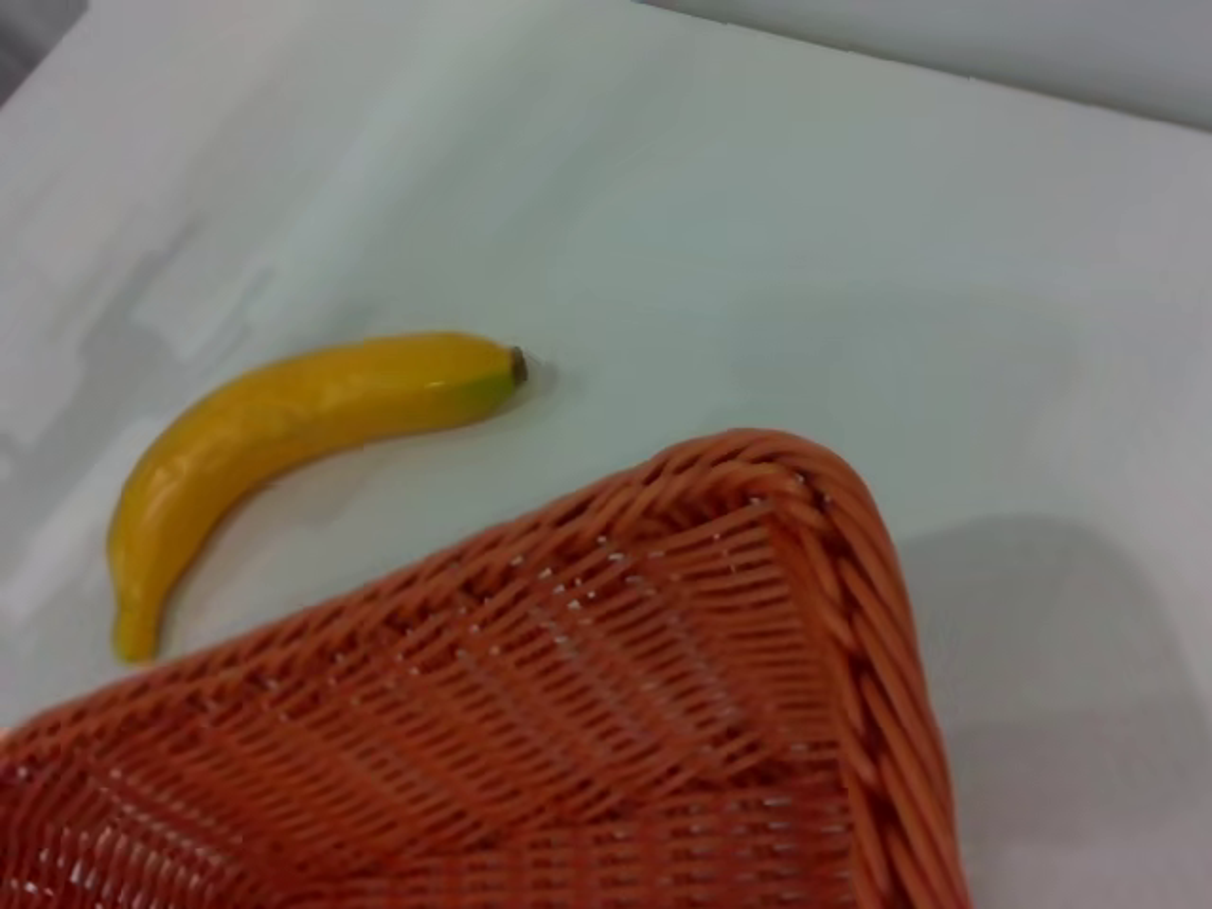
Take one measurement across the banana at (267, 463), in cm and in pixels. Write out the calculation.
Real size ≈ 15.8 cm
Opposite edges: (110, 576), (451, 333)
Size in pixels = sqrt((451 - 110)^2 + (576 - 333)^2) = 419 px
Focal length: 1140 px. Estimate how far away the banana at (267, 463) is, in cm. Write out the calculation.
Depth = focal length * real size / size in pixels = 1140 * 15.8 / 419 = 43.0 cm
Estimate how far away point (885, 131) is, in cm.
41.3
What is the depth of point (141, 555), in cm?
43.0
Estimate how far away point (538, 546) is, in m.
0.274
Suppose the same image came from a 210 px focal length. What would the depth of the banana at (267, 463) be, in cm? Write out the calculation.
Depth = focal length * real size / size in pixels = 210 * 15.8 / 419 = 7.9 cm
